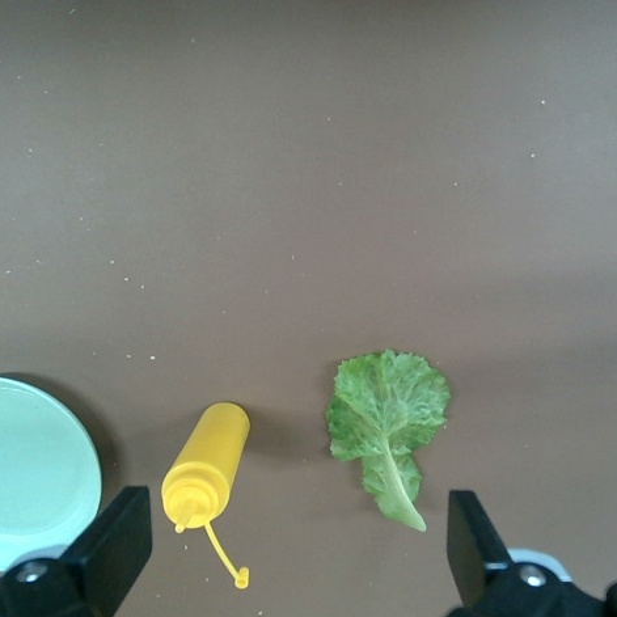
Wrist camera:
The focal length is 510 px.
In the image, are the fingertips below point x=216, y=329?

yes

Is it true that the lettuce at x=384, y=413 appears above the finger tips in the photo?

yes

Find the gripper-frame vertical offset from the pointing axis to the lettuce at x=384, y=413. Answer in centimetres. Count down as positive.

6.6

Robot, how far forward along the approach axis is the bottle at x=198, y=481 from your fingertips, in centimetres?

17.5

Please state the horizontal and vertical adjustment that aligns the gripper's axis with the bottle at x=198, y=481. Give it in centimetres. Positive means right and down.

[-8.2, 7.3]

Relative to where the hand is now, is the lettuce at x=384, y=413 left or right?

right

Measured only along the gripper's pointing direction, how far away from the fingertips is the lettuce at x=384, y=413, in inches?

12.0

